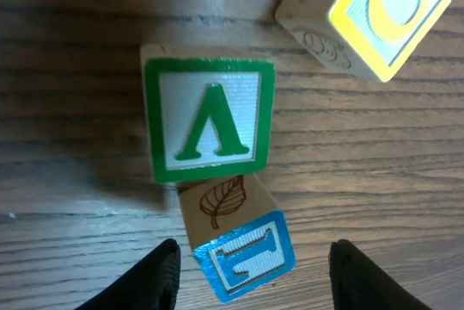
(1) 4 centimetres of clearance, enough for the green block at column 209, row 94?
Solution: Yes
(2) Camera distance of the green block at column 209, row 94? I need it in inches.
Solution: 2.5
